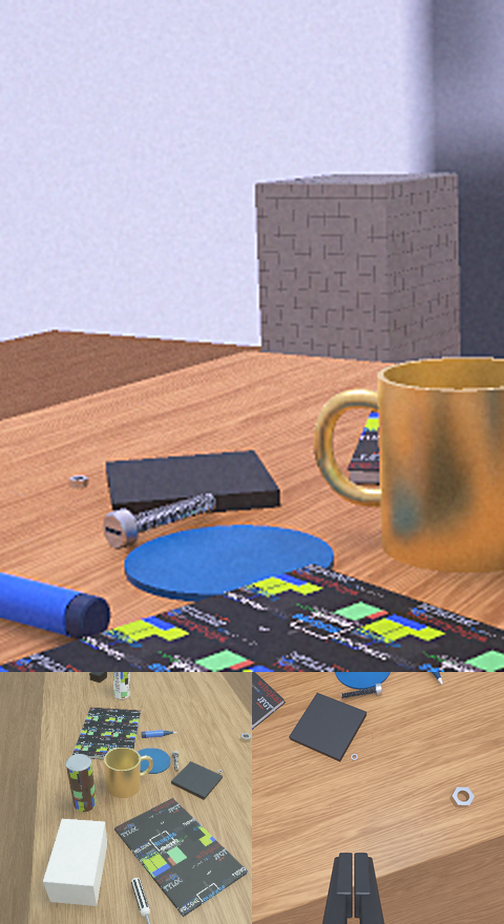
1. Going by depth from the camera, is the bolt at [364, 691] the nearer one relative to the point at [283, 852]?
no
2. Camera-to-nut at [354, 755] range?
0.396 m
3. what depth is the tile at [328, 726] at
0.401 m
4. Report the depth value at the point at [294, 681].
0.439 m
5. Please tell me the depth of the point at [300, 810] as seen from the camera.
0.370 m
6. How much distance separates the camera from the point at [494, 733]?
0.413 m
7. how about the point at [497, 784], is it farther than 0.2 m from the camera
yes
